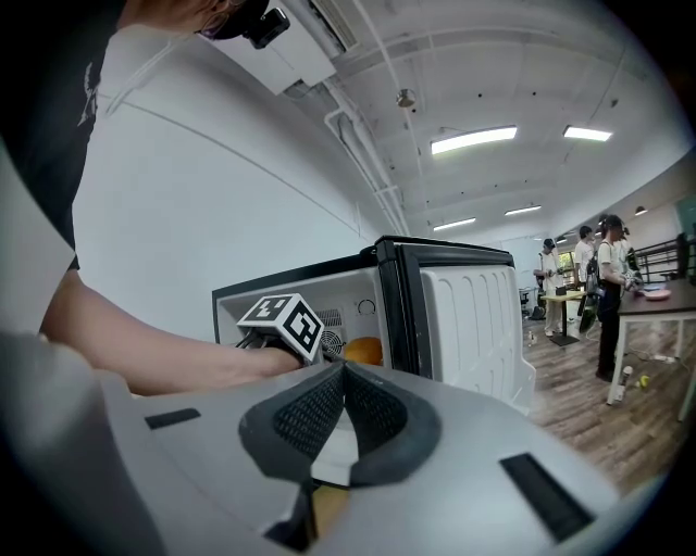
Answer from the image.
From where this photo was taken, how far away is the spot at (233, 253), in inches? Roughly 26.4 in from the viewpoint.
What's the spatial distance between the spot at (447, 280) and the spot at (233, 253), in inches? Approximately 32.6 in.
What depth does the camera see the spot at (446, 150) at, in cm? 144.7 cm from the camera.
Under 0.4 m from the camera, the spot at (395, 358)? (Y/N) Y
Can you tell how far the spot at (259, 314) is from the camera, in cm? I'd say 18.8 cm.
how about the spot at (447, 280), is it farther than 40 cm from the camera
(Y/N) N
